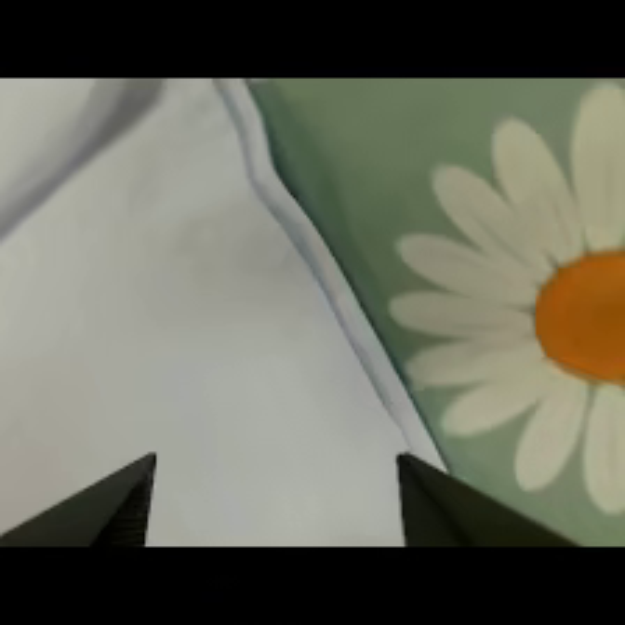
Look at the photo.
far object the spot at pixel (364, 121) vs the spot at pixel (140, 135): spot at pixel (140, 135)
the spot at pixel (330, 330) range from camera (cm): 23
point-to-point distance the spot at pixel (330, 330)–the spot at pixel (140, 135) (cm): 10
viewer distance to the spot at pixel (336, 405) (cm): 24
